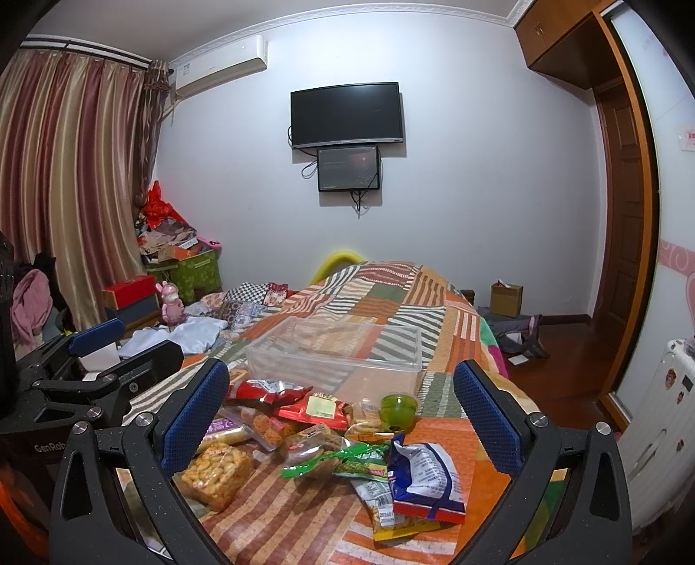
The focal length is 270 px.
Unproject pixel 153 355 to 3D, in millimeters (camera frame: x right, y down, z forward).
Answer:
(-94, 34, 109)

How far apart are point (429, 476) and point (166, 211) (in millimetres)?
2376

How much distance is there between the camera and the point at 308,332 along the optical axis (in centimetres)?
56.7

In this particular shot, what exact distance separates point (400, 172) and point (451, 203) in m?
0.386

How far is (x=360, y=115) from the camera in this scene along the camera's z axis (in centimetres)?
143.9

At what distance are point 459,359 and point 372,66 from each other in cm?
187.2

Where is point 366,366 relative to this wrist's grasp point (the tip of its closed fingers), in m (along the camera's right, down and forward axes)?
(0.034, 0.065, 0.210)

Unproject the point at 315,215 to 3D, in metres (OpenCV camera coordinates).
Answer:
(-0.161, -0.492, 1.764)

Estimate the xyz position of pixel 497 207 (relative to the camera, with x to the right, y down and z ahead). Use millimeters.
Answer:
(1062, -543, 1524)

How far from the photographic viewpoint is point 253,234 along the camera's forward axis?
1.876 metres

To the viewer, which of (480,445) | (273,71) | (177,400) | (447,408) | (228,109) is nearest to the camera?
(177,400)

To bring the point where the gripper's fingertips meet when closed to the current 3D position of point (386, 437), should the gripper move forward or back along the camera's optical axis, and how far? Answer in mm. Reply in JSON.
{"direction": "forward", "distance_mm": 124}

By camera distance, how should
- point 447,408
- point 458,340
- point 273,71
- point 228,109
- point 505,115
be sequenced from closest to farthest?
point 447,408 < point 458,340 < point 505,115 < point 273,71 < point 228,109

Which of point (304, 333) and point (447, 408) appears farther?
point (304, 333)

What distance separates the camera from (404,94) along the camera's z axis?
139.7cm

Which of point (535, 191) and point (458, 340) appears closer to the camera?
point (458, 340)

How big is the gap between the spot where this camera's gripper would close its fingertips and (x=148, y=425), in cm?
9.3

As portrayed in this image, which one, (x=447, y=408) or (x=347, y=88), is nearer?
(x=447, y=408)

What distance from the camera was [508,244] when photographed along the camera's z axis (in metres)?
1.581

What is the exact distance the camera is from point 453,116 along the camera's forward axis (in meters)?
1.386

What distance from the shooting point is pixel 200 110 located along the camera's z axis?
63.67 inches

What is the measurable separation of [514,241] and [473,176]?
543 millimetres

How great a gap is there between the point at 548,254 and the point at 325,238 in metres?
1.667

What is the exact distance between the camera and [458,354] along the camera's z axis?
1.696 feet

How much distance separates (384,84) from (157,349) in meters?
1.858

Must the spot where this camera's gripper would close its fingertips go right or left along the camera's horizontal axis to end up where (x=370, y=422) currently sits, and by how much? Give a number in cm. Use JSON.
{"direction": "right", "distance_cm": 3.4}

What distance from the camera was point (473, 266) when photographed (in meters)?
1.679
